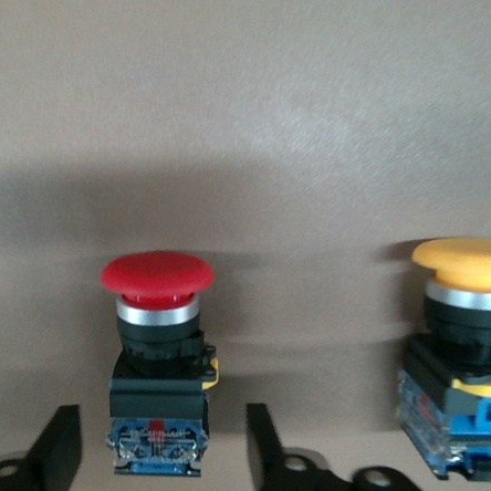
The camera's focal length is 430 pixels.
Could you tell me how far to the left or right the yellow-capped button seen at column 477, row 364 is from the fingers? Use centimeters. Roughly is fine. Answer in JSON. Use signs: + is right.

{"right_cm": 10}

